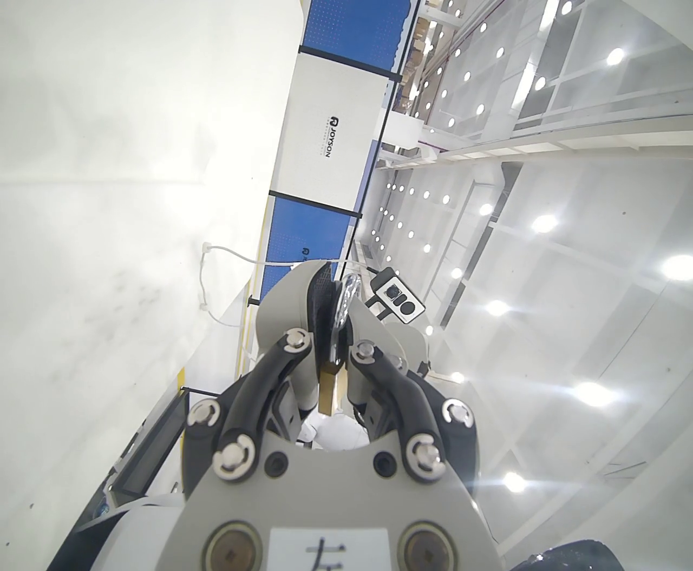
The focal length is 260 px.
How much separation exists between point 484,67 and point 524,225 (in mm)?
5606

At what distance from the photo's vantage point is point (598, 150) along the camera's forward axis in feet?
16.578

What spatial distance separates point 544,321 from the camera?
574.1cm

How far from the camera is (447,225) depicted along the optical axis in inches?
362.31

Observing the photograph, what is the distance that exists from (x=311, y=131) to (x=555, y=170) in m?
6.758

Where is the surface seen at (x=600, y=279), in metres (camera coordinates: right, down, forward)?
(5.115, -0.116, 4.706)

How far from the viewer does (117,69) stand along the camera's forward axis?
14.2 cm

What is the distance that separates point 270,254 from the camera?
10.942ft

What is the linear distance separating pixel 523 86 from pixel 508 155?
194.4 cm

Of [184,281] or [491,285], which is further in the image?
[491,285]

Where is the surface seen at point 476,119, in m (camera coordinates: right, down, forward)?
(4.541, -5.385, 8.082)

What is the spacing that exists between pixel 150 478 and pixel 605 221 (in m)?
7.802

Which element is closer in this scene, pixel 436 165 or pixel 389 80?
pixel 389 80

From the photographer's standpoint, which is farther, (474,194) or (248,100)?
(474,194)

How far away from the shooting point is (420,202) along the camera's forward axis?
991.4 cm

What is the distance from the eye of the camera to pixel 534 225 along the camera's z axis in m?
6.438

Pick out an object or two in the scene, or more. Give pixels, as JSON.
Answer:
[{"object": "small brass padlock", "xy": [328, 391]}]

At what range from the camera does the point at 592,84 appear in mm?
5084
